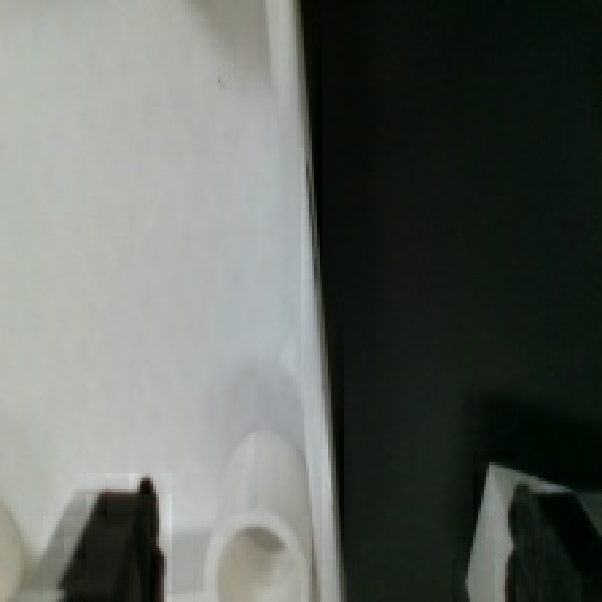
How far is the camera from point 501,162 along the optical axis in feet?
0.44

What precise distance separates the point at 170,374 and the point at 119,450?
0.093 feet

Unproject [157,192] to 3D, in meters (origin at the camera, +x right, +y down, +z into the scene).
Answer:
(-0.049, -0.019, 0.141)

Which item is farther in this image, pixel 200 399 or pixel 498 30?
pixel 200 399

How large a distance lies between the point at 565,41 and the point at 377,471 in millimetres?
99

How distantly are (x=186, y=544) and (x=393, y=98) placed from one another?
12.1 cm

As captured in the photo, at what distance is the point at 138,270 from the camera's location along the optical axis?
147mm

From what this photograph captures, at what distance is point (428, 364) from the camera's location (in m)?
0.15

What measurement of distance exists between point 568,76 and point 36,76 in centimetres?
16.6

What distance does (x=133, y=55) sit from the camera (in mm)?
133

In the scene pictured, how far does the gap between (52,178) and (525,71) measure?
0.500 ft

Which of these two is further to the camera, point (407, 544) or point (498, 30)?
point (407, 544)

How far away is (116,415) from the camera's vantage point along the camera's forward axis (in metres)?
0.16

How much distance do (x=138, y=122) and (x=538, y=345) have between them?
0.14 m

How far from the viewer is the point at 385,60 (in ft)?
0.43

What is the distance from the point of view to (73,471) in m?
0.16

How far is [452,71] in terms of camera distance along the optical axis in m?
0.13

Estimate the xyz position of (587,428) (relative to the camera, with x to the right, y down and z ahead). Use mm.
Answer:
(99, 26, 150)

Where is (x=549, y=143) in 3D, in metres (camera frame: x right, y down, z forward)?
(0.076, -0.027, 0.132)

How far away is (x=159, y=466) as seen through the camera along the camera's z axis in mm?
161
